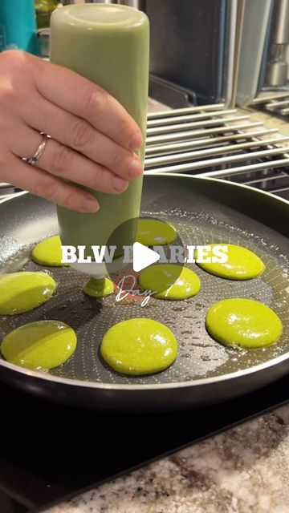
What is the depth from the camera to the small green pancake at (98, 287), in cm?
66.9
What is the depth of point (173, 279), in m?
0.682
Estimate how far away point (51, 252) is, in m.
0.729
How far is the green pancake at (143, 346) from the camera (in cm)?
56.0
